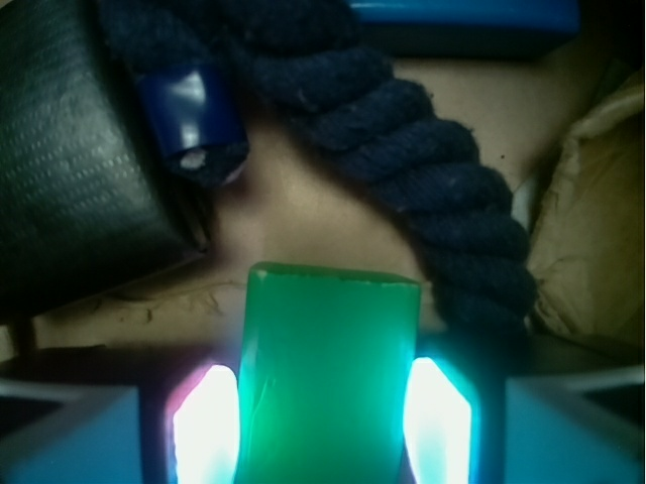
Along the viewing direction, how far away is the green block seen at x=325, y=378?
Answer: I'd say 5.9 centimeters.
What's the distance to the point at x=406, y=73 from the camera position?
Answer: I'd say 7.3 centimeters.
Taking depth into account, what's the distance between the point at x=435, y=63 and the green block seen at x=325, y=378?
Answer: 7.1 centimeters or so.
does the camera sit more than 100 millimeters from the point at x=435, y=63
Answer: No.
